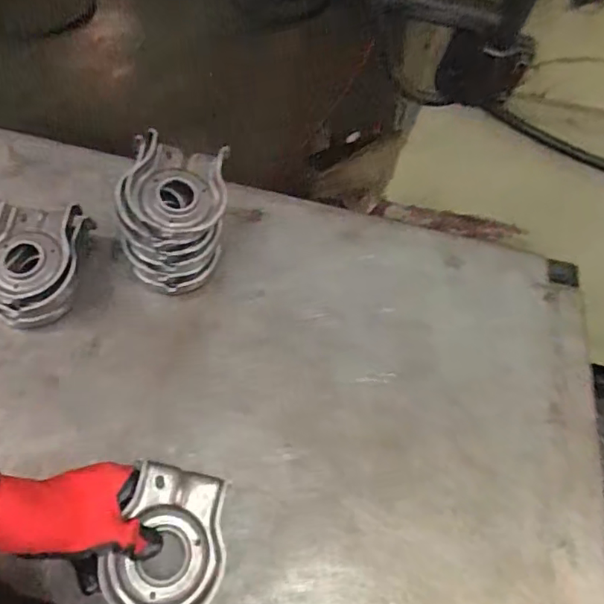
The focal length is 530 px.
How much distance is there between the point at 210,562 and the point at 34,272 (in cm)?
34.9

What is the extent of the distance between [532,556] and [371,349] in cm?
24.4

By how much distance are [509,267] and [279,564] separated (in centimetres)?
44.3

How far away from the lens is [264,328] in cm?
61.0

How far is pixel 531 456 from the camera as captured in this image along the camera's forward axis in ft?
1.873

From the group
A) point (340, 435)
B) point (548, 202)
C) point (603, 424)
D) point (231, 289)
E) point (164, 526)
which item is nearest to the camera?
point (164, 526)

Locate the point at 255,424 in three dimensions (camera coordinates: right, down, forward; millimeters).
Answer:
(-49, 125, 548)

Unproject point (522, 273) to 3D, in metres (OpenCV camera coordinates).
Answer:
(0.275, -0.037, 0.681)

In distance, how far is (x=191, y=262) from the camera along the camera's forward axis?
57.7 centimetres

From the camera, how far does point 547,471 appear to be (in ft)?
1.847

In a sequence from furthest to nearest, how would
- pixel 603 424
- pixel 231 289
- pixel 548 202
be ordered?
pixel 603 424 > pixel 548 202 > pixel 231 289

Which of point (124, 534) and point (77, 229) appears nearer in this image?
point (124, 534)

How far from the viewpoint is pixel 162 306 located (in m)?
0.610

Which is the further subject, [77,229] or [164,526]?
[77,229]

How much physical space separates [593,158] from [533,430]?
320mm

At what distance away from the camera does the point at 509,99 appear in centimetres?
53.5

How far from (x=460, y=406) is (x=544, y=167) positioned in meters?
0.315

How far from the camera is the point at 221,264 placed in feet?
2.079

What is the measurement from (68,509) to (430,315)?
1.420 feet

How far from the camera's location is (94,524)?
40.5 cm

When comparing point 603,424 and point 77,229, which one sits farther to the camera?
point 603,424

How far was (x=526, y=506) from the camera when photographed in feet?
1.780

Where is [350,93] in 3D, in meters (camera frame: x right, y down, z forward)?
(0.056, -0.244, 0.609)
